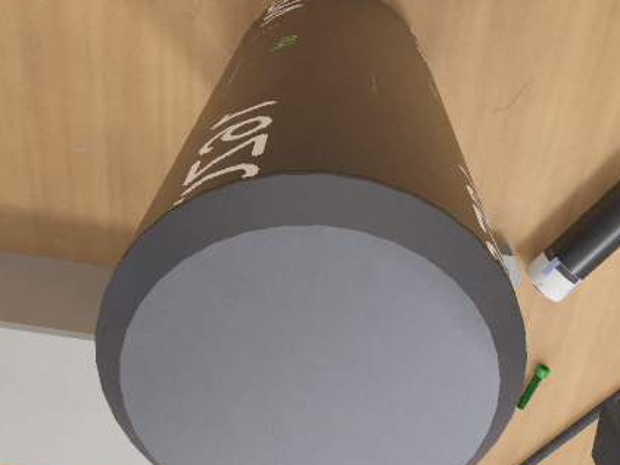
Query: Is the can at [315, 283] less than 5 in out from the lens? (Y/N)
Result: Y
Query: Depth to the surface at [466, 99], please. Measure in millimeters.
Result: 207 mm
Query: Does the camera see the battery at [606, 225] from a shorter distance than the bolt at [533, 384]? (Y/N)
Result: Y
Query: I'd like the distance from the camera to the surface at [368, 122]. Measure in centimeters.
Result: 9.7 cm
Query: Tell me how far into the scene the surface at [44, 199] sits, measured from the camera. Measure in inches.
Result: 8.9 in
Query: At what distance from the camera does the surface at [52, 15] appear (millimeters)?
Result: 202 mm
